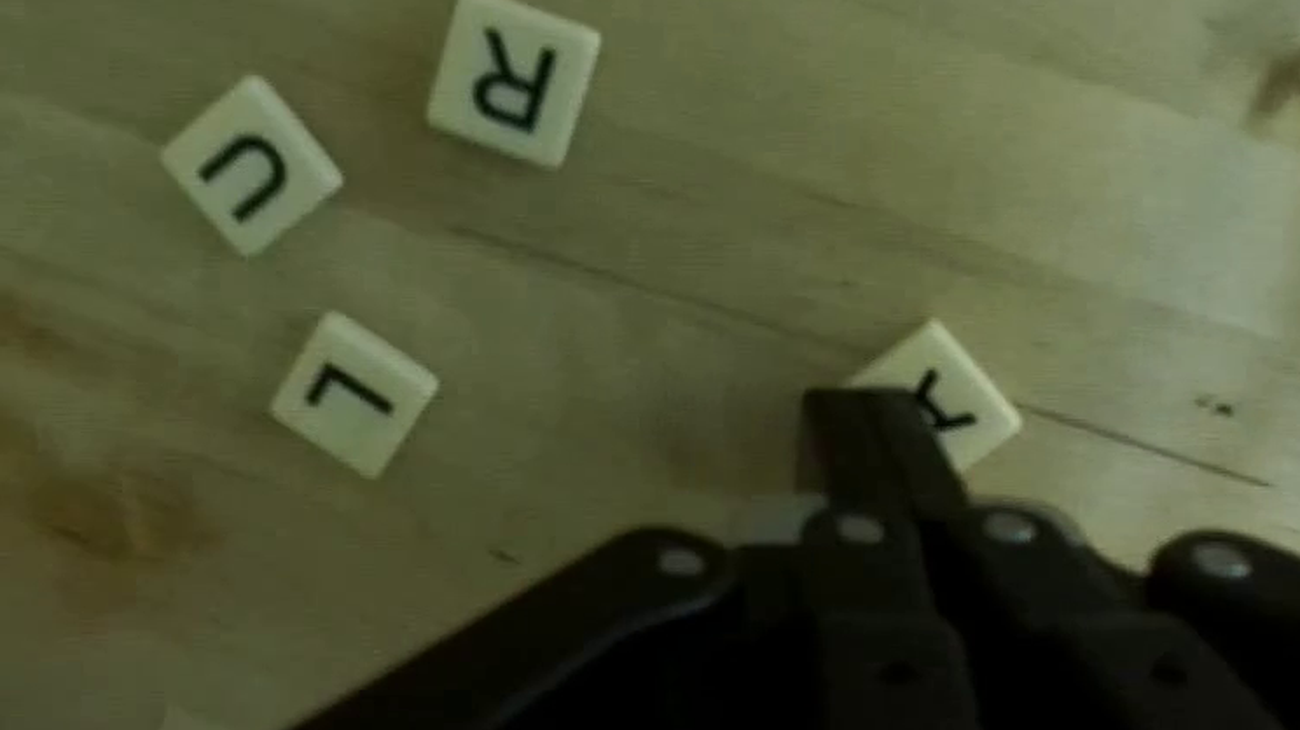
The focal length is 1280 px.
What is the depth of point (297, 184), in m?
0.17
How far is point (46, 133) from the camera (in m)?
0.18
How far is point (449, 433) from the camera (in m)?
0.19
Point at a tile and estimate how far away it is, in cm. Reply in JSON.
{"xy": [514, 75], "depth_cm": 16.2}
